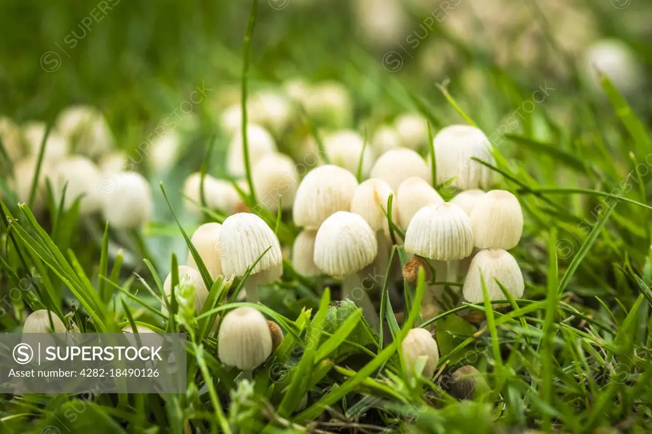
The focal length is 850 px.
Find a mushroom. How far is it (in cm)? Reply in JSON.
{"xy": [348, 255], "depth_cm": 17.0}
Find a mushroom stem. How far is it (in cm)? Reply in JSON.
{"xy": [360, 298], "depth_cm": 18.4}
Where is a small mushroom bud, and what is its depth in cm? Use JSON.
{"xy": [244, 339], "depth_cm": 15.3}
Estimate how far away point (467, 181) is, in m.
0.191
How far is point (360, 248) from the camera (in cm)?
17.1
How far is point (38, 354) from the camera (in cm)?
16.5
